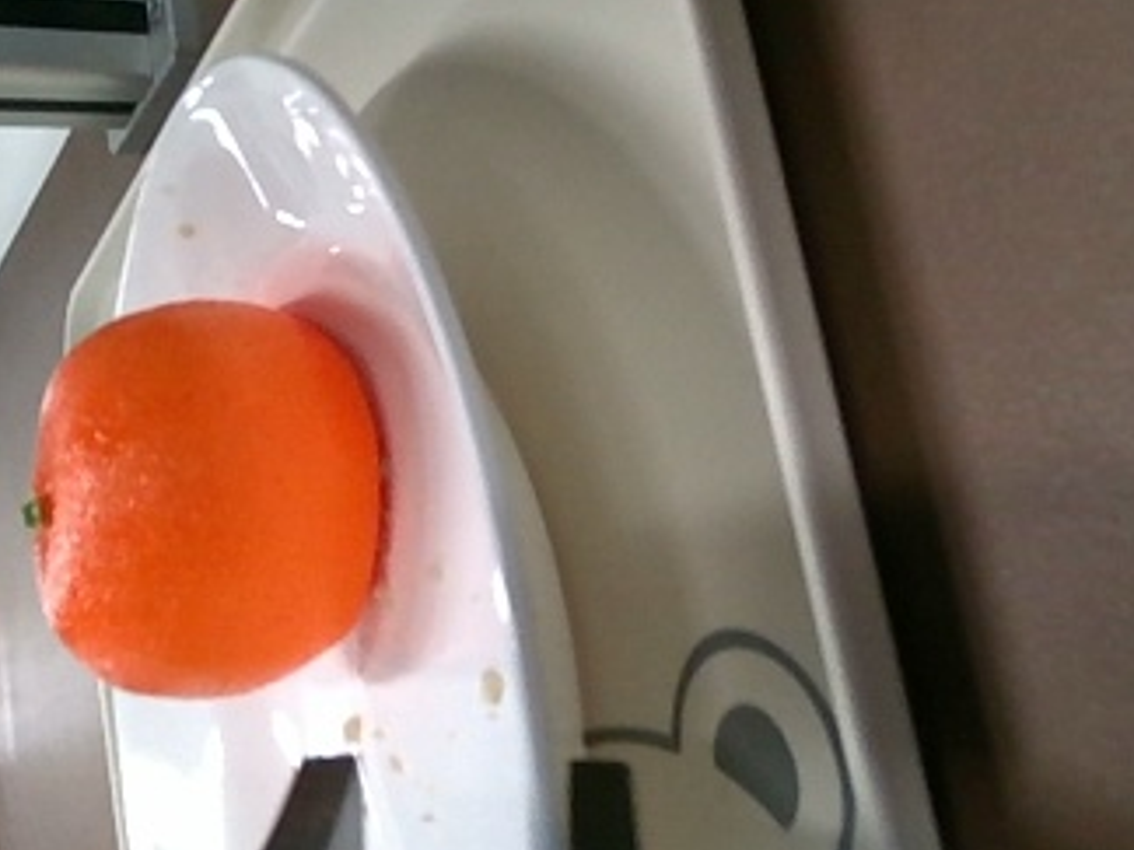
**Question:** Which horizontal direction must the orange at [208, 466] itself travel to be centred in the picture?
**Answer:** right

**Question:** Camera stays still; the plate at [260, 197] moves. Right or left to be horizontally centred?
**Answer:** right

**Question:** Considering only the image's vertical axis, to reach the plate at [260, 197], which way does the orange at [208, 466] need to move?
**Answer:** up

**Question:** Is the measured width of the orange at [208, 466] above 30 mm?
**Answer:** yes

